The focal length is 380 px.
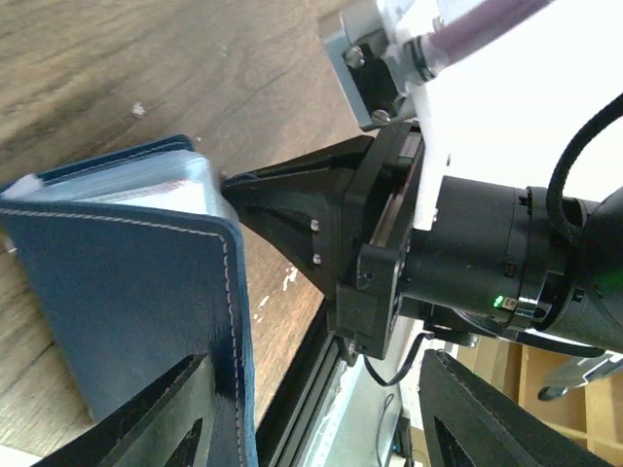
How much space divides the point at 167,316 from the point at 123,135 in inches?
3.33

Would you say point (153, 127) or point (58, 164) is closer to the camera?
point (58, 164)

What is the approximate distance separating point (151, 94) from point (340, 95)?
0.20 meters

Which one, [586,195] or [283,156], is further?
[586,195]

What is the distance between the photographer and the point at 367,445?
0.58m

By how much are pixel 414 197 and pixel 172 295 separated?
0.09 metres

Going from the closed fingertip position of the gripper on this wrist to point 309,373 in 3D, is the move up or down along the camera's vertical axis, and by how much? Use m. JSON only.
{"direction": "down", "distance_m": 0.088}

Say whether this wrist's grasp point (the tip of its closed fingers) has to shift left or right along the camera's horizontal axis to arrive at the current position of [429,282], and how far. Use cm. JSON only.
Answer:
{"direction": "right", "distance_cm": 4.5}

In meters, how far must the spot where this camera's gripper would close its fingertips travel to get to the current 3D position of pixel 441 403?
0.03

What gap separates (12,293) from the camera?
0.12 meters

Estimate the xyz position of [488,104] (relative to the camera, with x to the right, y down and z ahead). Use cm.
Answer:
(26.1, -20.0, 57.2)

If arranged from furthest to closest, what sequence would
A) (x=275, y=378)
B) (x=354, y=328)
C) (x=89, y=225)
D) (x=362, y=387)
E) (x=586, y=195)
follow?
(x=586, y=195) > (x=362, y=387) > (x=275, y=378) > (x=354, y=328) > (x=89, y=225)

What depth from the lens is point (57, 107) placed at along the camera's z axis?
0.12 meters

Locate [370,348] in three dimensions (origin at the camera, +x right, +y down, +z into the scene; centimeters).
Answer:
(2.3, 4.6, 15.6)

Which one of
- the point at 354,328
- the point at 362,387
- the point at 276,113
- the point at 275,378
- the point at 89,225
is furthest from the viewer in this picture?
the point at 362,387

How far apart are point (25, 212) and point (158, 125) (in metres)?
0.07

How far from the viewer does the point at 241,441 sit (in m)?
0.11

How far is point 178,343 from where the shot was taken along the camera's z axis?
0.339ft

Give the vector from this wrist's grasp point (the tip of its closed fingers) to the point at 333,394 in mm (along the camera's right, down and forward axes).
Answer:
(18, 131, 304)

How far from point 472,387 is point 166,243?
7.1cm

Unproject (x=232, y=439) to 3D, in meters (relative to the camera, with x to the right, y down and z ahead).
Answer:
(-0.024, 0.057, 0.107)

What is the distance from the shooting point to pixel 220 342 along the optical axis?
3.73 inches

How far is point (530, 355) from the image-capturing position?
135.46 inches

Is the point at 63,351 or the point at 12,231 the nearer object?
the point at 12,231

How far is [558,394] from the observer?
893mm

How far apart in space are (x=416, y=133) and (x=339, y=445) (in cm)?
40.5

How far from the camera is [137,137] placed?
153 mm
